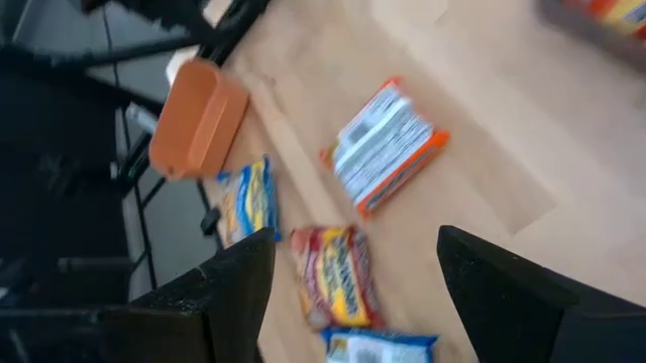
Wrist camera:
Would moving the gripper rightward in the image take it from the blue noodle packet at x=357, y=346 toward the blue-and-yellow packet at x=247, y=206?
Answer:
no
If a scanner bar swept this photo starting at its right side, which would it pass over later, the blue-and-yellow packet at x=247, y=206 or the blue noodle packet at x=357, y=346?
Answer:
the blue-and-yellow packet
